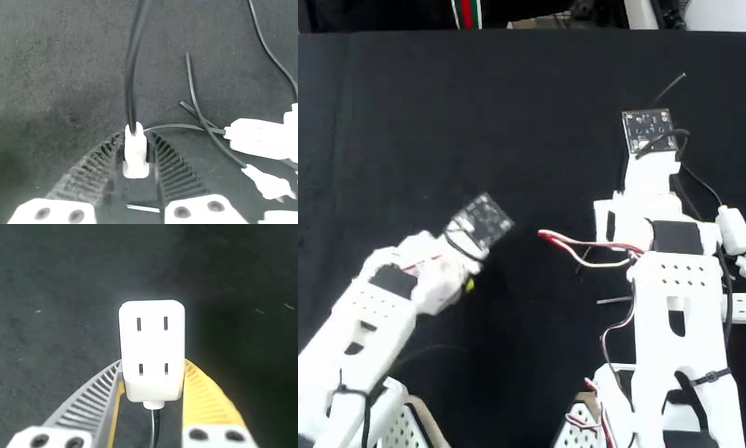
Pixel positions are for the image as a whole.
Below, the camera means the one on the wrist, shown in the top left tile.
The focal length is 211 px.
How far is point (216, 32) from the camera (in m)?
0.213
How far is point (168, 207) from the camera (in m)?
0.075
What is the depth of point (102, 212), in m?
0.083
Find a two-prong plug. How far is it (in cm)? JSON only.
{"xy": [136, 161], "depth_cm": 12.0}
